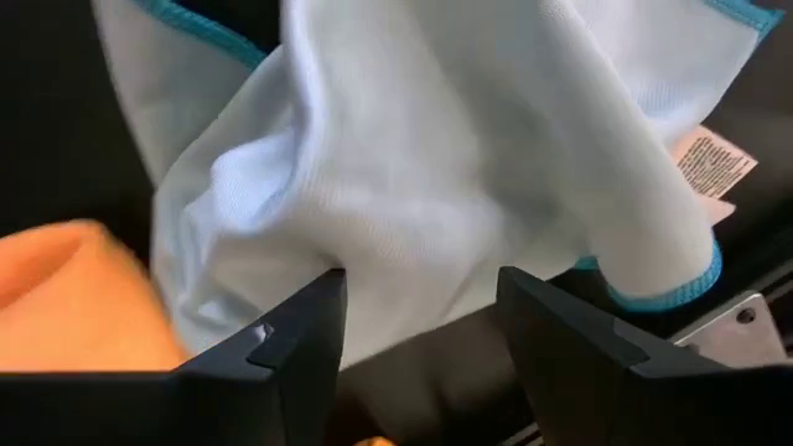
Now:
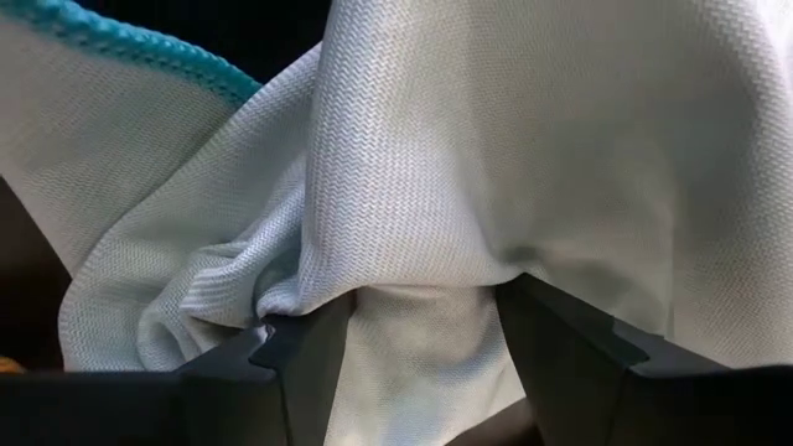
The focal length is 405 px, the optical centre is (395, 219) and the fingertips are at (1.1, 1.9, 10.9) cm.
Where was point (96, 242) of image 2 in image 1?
[169, 167]
